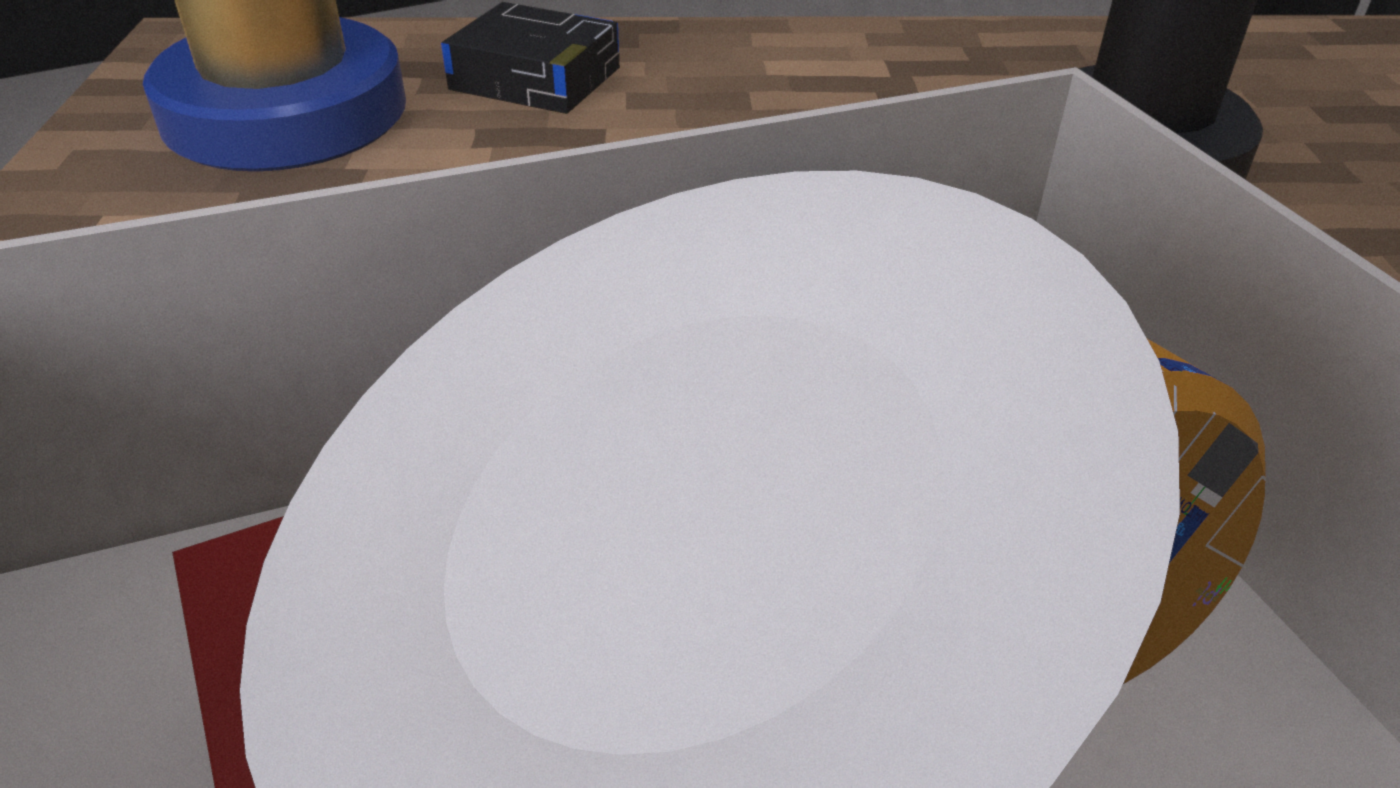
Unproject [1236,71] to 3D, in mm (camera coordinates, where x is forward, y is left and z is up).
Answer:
(671, -336, 202)

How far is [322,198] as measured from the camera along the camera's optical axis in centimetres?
31.1

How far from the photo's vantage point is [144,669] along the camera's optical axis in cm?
32.5

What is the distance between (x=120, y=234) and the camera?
0.297m

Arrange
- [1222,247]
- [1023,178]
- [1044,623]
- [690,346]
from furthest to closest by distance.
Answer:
[1023,178] > [1222,247] > [690,346] > [1044,623]

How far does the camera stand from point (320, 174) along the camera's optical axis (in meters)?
0.561

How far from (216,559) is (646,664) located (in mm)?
135

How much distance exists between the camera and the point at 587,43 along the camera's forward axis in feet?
2.031

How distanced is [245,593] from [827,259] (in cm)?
16.8

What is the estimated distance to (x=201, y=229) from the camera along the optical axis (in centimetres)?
30.4

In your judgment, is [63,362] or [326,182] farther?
[326,182]

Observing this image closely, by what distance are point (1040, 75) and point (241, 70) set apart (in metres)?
0.400

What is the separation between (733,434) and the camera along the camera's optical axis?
0.795 ft

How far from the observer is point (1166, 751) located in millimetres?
308

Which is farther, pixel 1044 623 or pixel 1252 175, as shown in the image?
pixel 1252 175

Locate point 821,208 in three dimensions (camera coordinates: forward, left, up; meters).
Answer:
(0.273, -0.031, 0.047)

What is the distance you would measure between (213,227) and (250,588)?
0.106 metres

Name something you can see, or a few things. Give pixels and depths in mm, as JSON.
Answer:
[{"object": "box", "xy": [532, 56], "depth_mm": 604}]
